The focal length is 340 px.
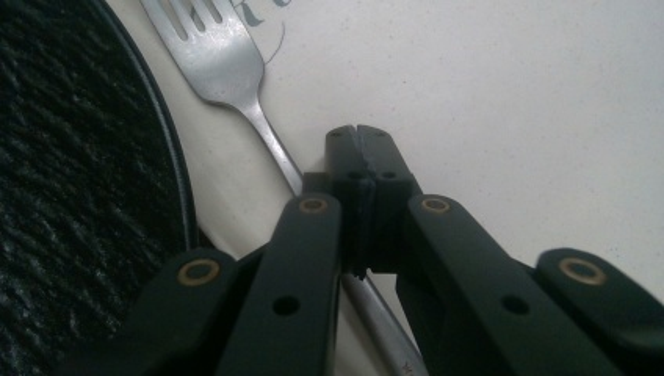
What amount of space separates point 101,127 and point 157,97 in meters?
0.02

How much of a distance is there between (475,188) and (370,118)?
0.145 ft

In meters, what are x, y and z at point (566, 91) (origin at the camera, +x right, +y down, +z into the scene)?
(0.087, -0.036, 0.126)

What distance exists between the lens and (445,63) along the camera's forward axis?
0.12 metres

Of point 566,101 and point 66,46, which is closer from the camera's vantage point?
point 66,46

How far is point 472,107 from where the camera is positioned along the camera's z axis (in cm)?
11.9

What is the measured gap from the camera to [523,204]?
0.12 metres

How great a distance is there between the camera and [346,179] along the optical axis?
80 millimetres

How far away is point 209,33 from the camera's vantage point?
4.14 inches

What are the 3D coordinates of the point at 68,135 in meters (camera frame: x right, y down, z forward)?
(-0.066, -0.013, 0.084)

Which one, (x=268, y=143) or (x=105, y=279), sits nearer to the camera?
(x=105, y=279)

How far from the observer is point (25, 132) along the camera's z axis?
84 mm

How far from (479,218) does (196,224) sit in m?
0.09

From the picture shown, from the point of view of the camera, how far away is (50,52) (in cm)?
8.2

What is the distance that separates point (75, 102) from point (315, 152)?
0.06 m

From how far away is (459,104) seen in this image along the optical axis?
11.8 centimetres

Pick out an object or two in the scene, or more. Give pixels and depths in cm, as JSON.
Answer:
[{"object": "fork", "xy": [227, 65], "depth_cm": 10.5}]

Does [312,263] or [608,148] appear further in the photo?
[608,148]
